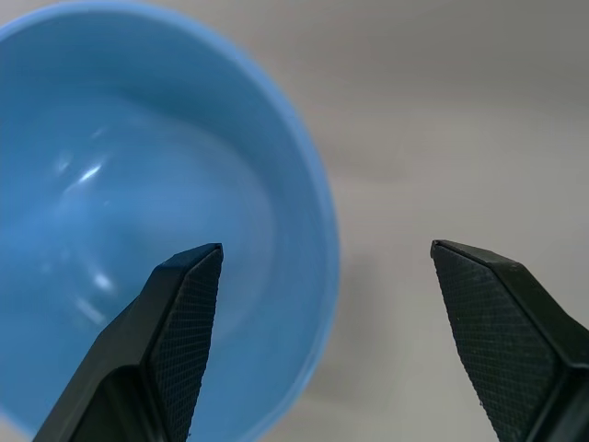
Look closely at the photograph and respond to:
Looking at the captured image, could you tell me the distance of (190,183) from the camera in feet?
0.45

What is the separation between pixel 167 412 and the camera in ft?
0.21

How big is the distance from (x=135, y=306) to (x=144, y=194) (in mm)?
84

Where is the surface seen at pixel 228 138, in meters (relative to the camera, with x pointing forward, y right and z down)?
(0.131, -0.024, -0.030)

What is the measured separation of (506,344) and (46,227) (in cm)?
15.9

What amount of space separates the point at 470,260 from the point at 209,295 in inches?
2.48

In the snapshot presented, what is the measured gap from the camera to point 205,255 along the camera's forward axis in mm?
90

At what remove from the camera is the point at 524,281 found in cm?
7.2

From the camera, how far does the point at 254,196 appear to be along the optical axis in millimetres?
135

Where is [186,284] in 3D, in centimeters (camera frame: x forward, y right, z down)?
(7.4, -2.2, 1.3)

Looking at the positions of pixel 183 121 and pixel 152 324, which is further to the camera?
pixel 183 121

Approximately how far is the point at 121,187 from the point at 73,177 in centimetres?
1.9

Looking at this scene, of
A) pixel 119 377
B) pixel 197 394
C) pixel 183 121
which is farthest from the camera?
pixel 183 121

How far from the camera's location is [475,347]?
0.263 ft

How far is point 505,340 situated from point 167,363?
6.3 cm

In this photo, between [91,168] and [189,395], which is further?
[91,168]

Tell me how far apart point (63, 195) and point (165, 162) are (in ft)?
0.14

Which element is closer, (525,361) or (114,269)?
(525,361)

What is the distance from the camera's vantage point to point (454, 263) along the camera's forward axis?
9.2 cm

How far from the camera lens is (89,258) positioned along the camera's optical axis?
148 millimetres

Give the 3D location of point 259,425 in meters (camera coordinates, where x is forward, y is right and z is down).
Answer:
(0.094, -0.009, 0.053)

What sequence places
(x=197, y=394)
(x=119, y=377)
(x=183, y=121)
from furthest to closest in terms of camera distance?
(x=183, y=121), (x=197, y=394), (x=119, y=377)

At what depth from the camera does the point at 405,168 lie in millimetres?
127
